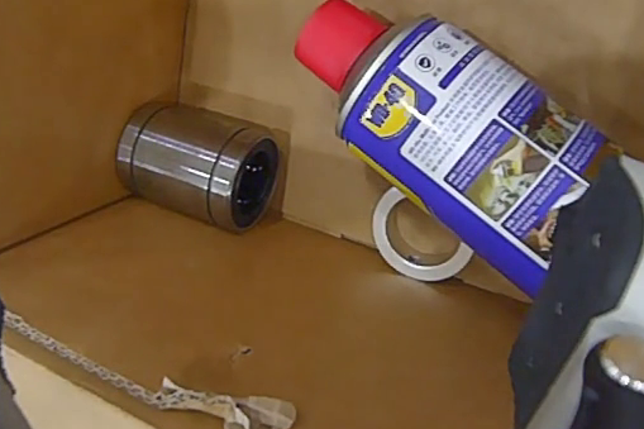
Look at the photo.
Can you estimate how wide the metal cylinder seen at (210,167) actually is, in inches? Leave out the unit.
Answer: 2.1
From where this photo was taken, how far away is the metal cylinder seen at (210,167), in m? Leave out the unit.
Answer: 0.286
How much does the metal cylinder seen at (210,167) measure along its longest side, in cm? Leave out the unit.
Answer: 8.1
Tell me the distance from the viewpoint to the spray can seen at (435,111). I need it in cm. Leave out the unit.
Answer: 21.4
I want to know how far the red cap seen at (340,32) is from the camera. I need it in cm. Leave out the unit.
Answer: 24.1
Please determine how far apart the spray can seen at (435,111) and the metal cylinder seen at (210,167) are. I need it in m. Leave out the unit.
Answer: 0.117
